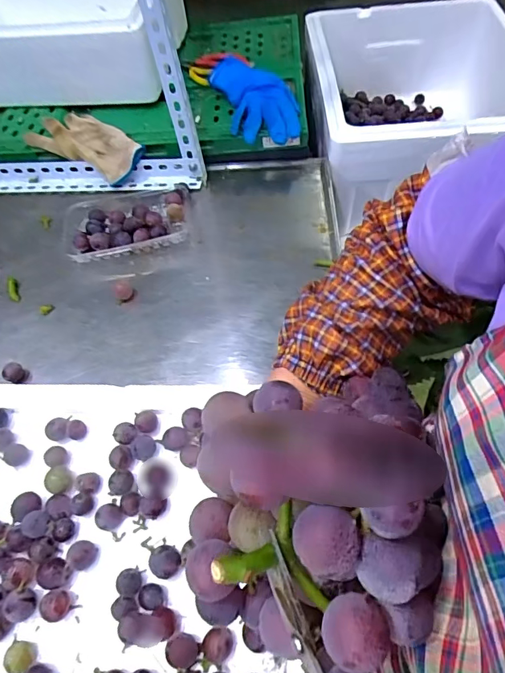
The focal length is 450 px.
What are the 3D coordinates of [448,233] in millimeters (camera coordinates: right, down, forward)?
(128, -67, 291)

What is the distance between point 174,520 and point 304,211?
0.449m

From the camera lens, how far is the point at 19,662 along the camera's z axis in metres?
0.366

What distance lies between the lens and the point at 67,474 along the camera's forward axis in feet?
1.447

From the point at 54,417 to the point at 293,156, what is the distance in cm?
50.9

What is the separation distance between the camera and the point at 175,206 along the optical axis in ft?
2.128

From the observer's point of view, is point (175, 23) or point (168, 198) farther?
point (175, 23)

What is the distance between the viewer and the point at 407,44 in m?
0.857

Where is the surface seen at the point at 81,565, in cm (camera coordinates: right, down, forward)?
(-15.2, 20.3, 39.4)

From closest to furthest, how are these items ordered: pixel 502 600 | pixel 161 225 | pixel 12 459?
1. pixel 502 600
2. pixel 12 459
3. pixel 161 225

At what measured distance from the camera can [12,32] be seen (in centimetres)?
67.6

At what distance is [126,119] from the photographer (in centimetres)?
75.0

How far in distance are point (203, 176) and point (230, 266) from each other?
18.0cm

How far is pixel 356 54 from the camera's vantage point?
2.892 ft

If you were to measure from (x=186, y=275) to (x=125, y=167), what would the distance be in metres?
0.218

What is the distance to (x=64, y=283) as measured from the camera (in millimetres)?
616

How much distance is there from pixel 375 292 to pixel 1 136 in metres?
0.719

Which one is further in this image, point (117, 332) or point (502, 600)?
point (117, 332)

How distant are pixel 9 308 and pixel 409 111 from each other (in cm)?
84.5

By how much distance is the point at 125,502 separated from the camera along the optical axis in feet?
1.390

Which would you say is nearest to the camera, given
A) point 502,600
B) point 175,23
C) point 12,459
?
point 502,600

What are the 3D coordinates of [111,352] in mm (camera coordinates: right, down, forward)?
(-175, 20, 553)

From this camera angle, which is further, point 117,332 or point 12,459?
point 117,332
